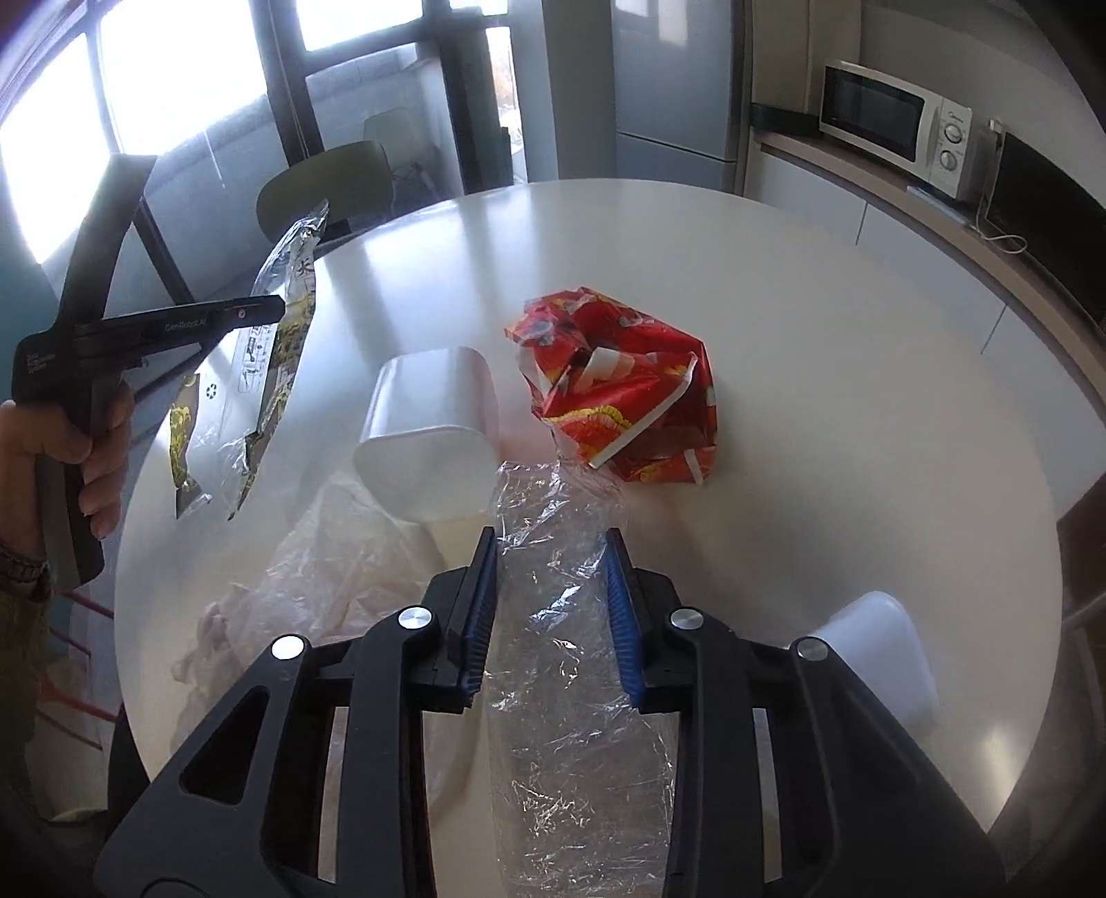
the red patterned wrapper, width
Answer:
approx. 9.0 cm
Which is farther out, the thin plastic bag located at (581,771) or the white plastic cup located at (424,456)?
Answer:
the white plastic cup
How long would a straight line from the white plastic cup located at (424,456) to the thin plastic bag located at (581,771) be?
Answer:
approx. 12.4 cm
